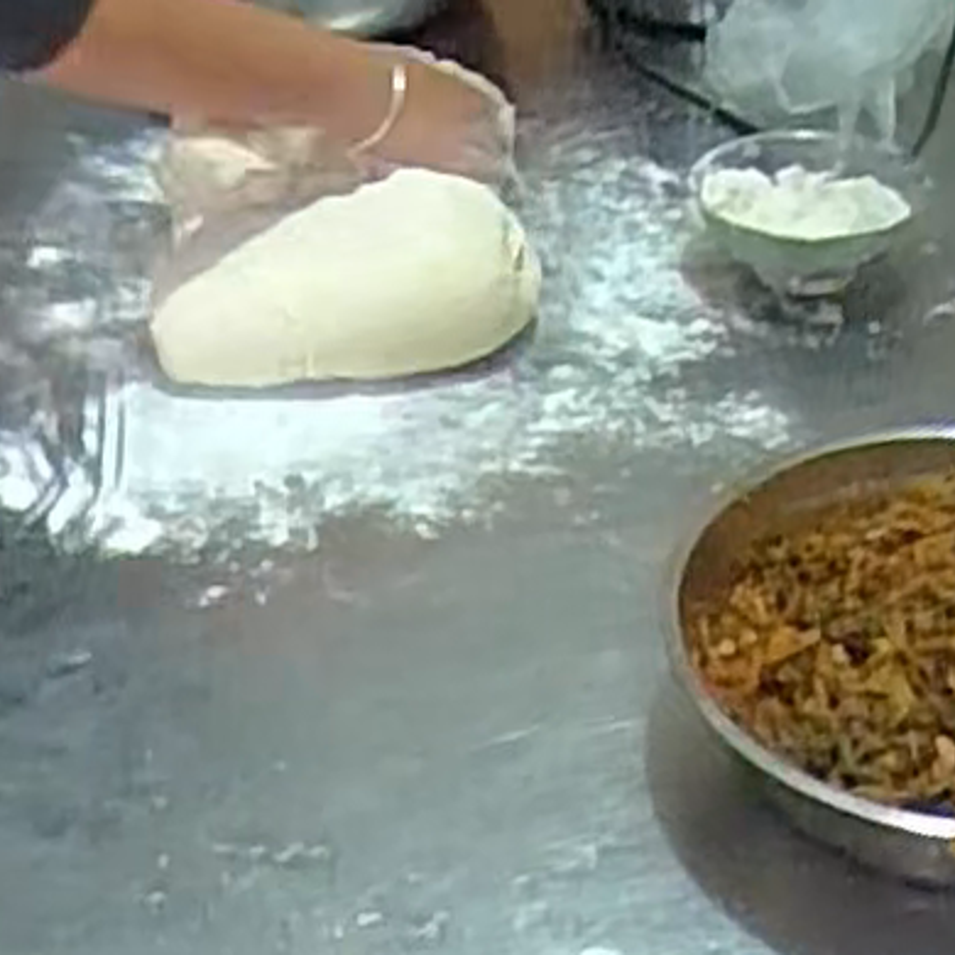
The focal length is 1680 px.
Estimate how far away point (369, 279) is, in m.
0.972
